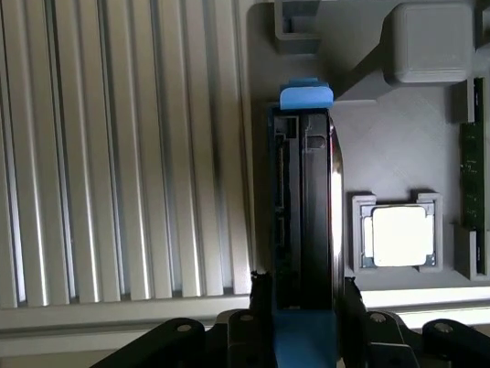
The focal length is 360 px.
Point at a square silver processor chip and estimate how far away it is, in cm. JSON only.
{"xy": [398, 232], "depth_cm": 25.4}
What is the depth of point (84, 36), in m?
0.27
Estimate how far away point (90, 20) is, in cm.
26.8
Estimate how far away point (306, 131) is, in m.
0.12
